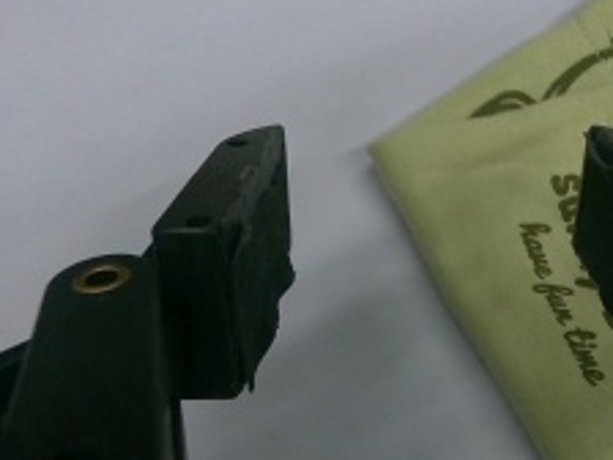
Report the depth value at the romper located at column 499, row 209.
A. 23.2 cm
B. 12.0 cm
B
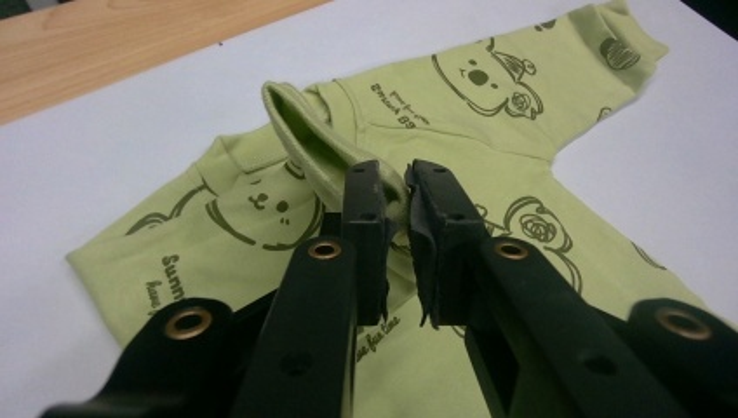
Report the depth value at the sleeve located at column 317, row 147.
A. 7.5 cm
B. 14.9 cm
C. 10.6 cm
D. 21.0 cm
B
